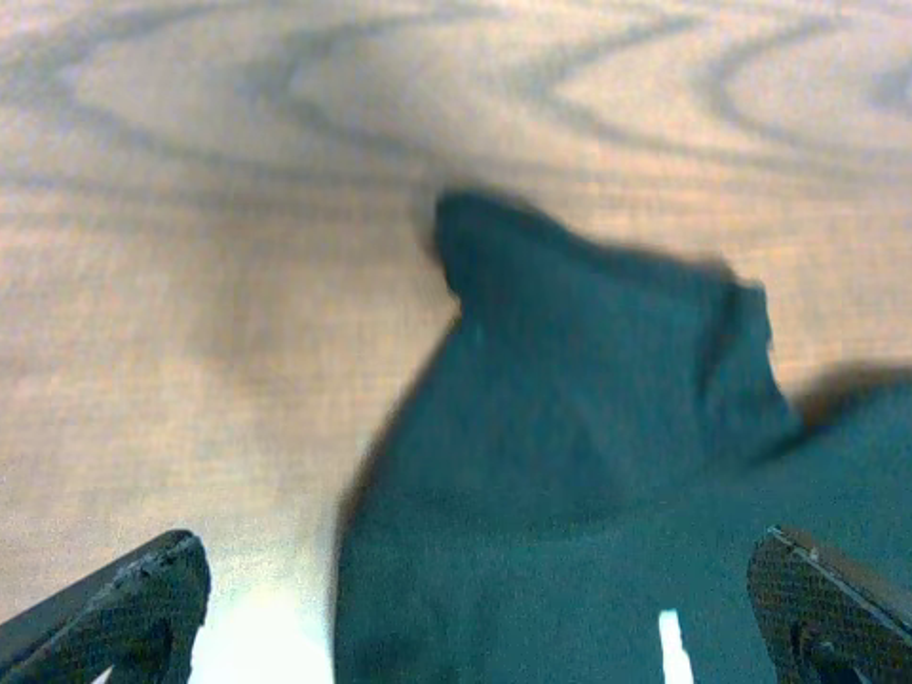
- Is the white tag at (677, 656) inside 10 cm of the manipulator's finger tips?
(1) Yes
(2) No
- (2)
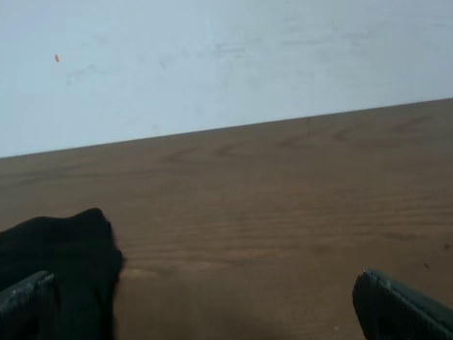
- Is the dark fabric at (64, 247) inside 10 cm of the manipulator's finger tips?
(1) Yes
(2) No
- (2)
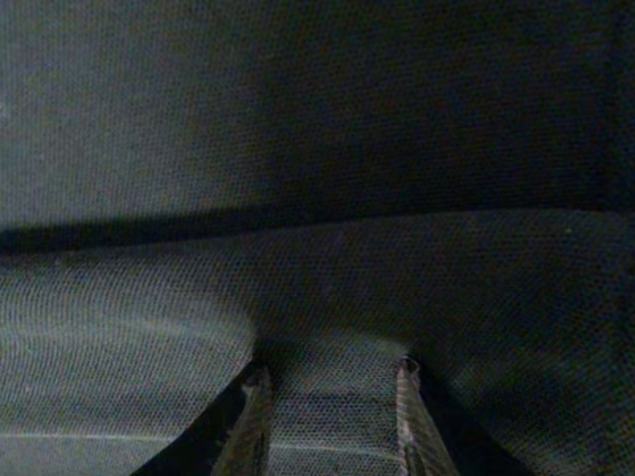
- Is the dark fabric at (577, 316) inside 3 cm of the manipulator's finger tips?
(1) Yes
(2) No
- (2)
